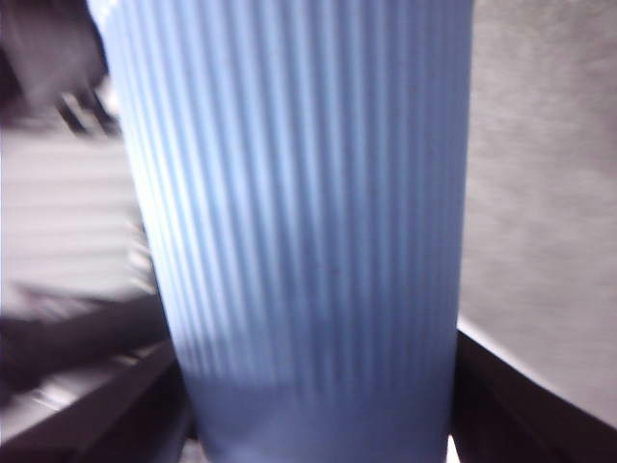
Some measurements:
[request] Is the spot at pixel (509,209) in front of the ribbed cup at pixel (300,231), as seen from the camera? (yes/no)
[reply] No.
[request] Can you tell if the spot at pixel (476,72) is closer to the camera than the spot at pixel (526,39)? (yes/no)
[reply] No.
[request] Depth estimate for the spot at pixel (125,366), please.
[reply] Measured from the camera, the spot at pixel (125,366) is 29.3 centimetres away.
